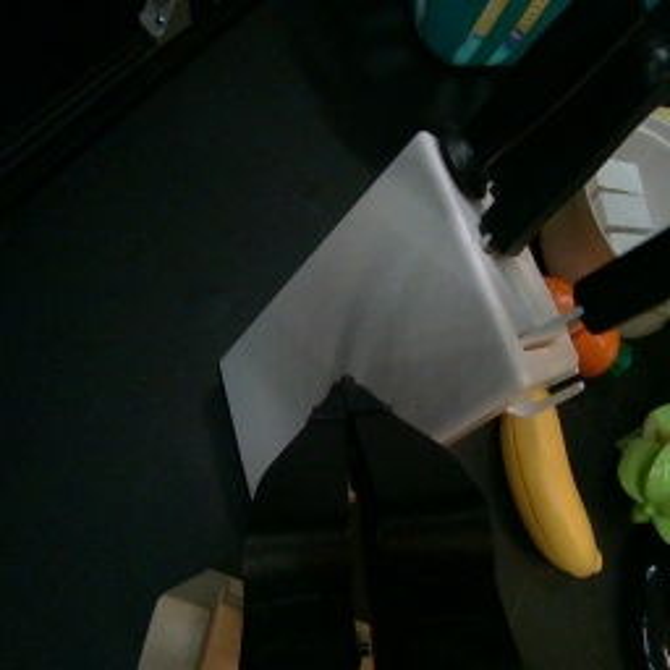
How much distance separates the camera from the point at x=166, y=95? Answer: 9.7 in
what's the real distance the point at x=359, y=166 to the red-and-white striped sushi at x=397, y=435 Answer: No red-and-white striped sushi in this image
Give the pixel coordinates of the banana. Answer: x=545, y=498
